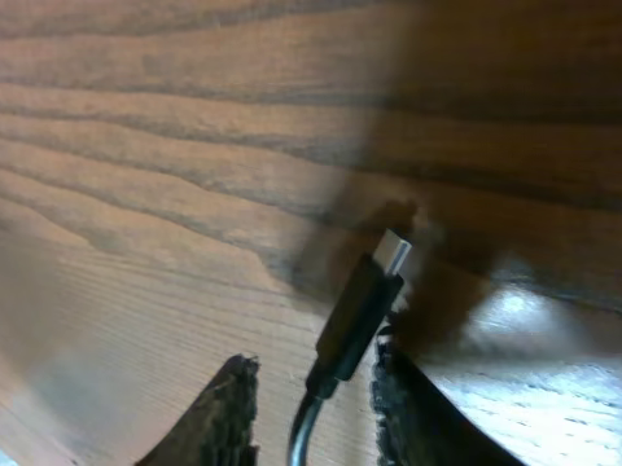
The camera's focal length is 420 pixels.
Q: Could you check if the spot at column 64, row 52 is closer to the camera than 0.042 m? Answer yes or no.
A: No
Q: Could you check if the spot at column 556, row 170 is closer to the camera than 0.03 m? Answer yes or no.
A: No
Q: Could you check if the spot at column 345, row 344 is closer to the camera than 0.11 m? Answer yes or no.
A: Yes
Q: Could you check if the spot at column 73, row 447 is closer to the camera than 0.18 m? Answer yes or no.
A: No
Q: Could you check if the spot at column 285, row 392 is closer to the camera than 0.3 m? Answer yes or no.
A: Yes
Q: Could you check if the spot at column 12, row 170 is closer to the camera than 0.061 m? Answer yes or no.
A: No
